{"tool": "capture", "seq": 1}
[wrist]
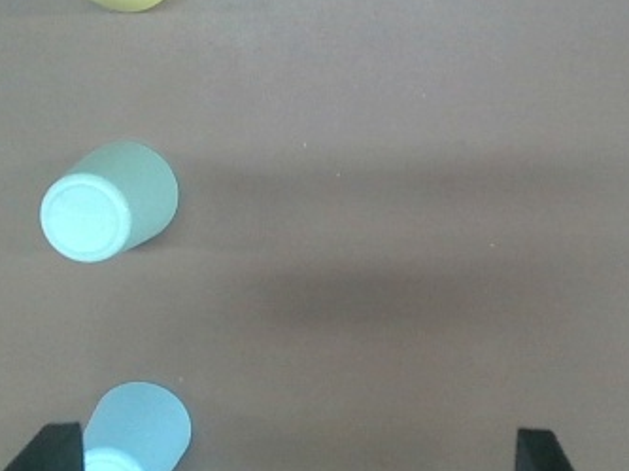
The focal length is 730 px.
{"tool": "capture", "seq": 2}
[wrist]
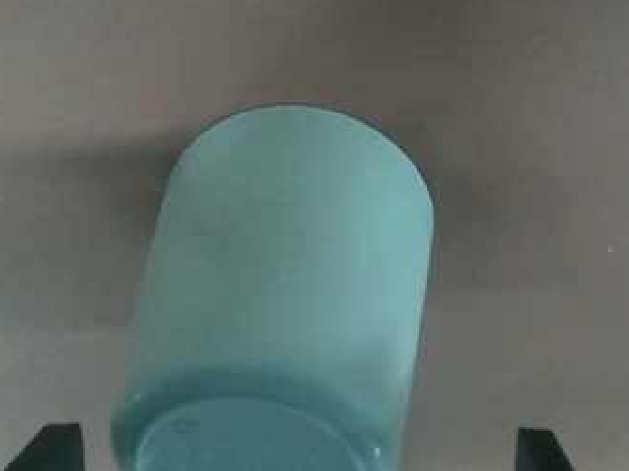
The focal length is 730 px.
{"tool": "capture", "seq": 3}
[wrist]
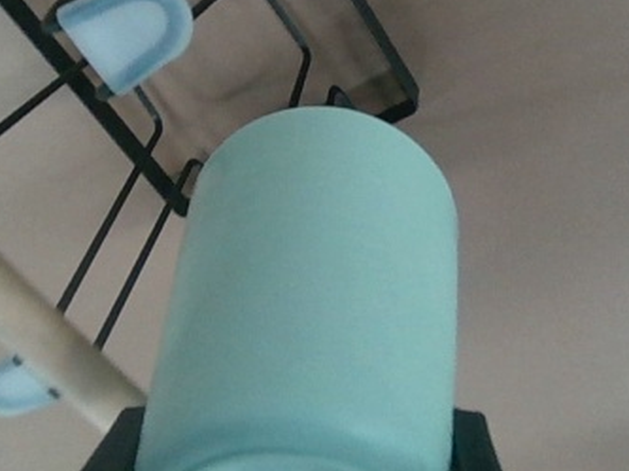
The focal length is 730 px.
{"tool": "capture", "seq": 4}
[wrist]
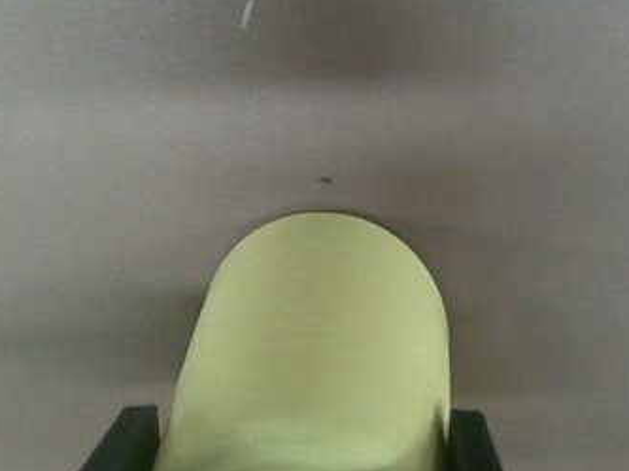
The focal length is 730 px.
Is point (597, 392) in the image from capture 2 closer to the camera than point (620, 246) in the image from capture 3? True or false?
True
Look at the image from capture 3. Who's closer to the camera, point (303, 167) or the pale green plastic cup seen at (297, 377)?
The pale green plastic cup seen at (297, 377)
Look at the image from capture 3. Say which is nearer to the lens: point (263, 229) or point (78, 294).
Point (263, 229)
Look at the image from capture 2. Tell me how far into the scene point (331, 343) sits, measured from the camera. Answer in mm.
136 mm
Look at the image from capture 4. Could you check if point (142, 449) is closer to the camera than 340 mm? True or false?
True
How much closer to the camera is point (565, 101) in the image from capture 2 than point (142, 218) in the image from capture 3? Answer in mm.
198 mm
